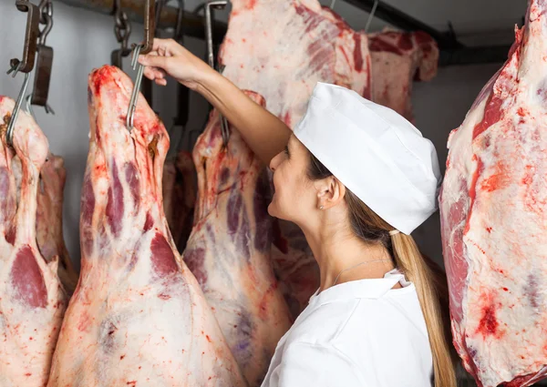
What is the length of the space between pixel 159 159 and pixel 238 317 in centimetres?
44

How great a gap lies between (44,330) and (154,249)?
0.31 meters

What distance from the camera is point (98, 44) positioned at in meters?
2.19

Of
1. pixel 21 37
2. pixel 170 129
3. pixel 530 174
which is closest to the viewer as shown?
pixel 530 174

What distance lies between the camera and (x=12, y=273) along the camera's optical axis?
1.49m

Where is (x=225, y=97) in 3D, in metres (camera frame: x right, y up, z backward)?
(-0.13, 0.25, -1.80)

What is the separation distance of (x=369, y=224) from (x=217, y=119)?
22.4 inches

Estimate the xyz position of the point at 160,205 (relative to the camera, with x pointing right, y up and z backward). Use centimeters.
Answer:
(-27, -3, -162)

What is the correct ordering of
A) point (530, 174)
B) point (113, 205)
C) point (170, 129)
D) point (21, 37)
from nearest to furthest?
1. point (530, 174)
2. point (113, 205)
3. point (21, 37)
4. point (170, 129)

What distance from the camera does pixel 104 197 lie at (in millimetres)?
1551

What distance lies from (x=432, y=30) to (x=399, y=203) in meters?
1.33

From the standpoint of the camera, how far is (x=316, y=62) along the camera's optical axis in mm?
2162

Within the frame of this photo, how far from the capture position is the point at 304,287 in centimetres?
204

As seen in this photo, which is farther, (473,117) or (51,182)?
(51,182)

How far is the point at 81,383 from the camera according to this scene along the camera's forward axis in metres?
1.45

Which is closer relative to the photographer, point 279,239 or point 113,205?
point 113,205

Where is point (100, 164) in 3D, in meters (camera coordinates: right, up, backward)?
(-0.39, 0.07, -1.55)

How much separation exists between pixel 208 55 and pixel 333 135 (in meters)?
0.57

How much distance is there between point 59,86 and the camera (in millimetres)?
2082

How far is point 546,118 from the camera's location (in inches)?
51.1

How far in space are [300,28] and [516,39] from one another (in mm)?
938

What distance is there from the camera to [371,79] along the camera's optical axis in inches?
90.0

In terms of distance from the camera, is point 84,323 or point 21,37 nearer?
point 84,323
